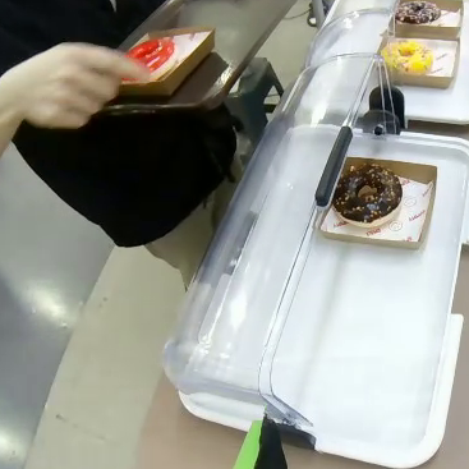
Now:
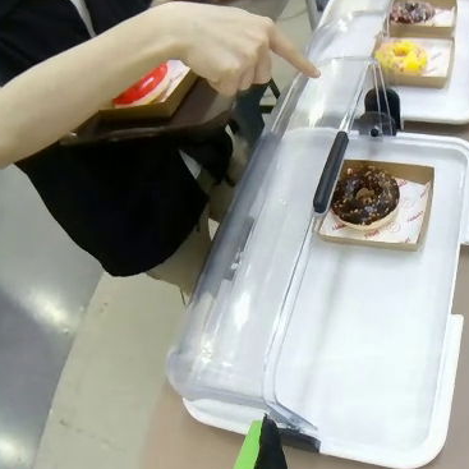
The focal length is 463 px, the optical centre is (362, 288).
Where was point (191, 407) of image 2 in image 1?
[187, 400]
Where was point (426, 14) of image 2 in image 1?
[432, 15]
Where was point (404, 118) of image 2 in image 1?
[408, 117]
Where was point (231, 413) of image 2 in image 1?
[228, 408]
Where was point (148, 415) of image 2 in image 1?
[145, 411]
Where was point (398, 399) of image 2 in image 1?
[396, 397]
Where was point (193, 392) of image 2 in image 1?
[190, 385]
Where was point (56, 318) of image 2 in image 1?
[55, 313]
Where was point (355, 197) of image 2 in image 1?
[358, 194]
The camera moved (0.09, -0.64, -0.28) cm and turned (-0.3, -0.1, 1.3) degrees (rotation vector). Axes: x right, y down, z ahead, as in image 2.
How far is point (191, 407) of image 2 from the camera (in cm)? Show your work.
Same point in image 1: (187, 400)
Lens distortion: too large to triangulate
Depth by eye ≈ 50.5 cm
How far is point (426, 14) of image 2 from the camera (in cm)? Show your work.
Same point in image 1: (432, 15)
Lens distortion: too large to triangulate
Depth by eye ≈ 79.7 cm
